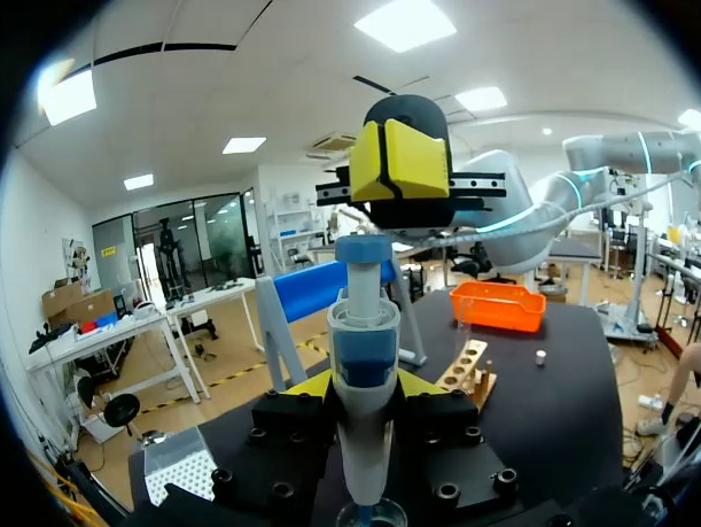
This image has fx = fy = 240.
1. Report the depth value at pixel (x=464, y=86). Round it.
Roughly 7 feet.
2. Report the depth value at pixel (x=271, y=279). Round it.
Roughly 1 foot.
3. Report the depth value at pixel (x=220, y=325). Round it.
Roughly 10 feet.
